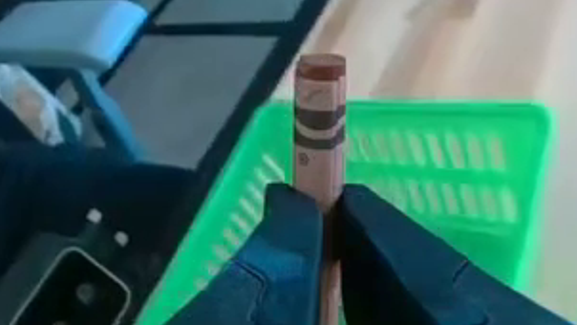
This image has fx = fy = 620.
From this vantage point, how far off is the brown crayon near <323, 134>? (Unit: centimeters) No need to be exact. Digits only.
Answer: 10
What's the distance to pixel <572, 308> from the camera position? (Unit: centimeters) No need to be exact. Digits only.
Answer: 21
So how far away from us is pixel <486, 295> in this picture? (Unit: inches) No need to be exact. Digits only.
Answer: 3
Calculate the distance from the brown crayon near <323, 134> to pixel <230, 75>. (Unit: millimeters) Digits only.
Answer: 1710
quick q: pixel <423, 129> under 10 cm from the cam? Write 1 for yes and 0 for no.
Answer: 0
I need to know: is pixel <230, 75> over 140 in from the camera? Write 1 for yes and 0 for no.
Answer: 0
